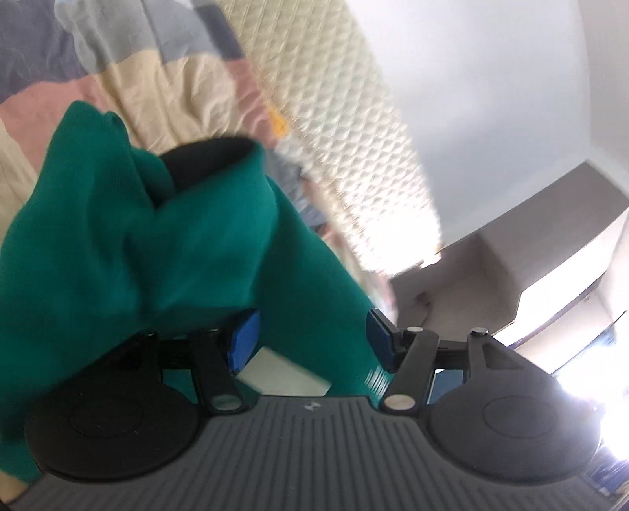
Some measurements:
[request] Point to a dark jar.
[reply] Not visible
[request] the depth at the spot at (510, 298) in cm? Roughly is fine. Spell it out.
[reply] One hundred forty centimetres
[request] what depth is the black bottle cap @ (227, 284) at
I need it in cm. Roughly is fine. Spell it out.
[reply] Not in frame
